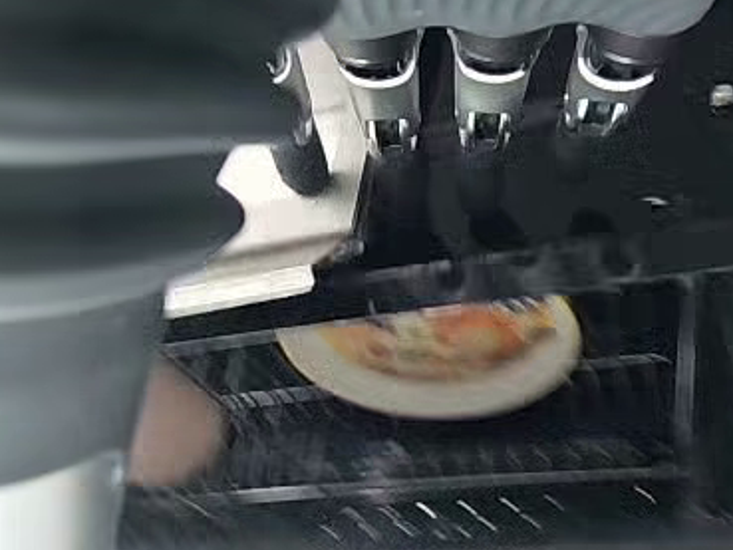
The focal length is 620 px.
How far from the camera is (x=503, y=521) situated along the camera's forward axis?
31.2 centimetres

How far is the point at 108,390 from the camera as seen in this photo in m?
0.06

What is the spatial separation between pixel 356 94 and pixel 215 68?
0.300ft

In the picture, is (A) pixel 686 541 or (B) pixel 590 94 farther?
(A) pixel 686 541

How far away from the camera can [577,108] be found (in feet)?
0.52

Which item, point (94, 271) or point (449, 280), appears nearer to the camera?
point (94, 271)

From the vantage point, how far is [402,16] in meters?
0.09

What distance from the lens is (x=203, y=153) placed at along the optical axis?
0.208 feet

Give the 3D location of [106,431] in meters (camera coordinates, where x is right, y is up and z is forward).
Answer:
(-0.026, -0.016, 0.066)

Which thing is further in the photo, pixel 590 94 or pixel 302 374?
pixel 302 374

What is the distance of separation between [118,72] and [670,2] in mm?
78

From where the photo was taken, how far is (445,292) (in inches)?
7.22

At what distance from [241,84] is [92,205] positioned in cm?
1.8

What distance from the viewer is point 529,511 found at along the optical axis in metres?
0.31

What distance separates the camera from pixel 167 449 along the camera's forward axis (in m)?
0.39

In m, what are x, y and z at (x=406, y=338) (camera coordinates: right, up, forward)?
(0.025, -0.041, 0.391)

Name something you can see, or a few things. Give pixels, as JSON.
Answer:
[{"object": "plate", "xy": [432, 350]}]

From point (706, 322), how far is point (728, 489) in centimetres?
9.1
